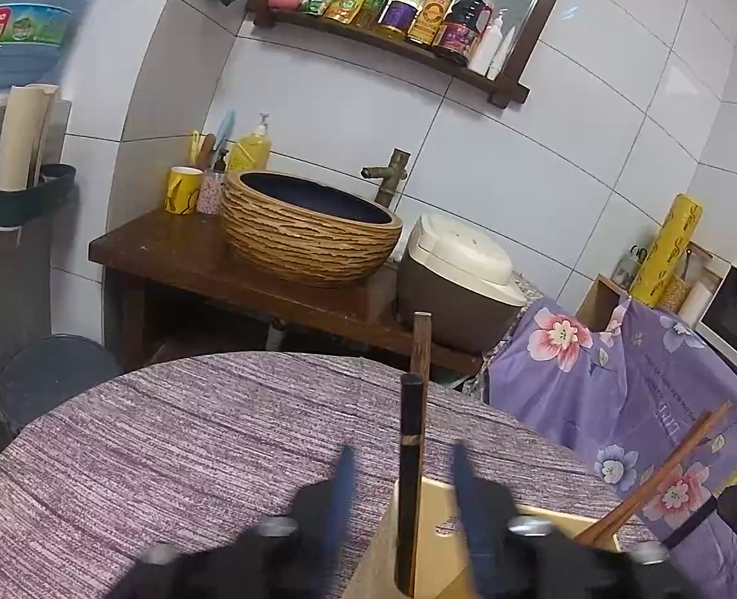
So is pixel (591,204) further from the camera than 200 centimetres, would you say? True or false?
False.
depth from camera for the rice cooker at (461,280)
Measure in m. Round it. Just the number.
0.62
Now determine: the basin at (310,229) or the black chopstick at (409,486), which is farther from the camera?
basin
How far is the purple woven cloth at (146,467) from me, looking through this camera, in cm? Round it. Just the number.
28
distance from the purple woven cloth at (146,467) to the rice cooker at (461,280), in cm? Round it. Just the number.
52
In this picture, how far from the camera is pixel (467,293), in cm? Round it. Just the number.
63
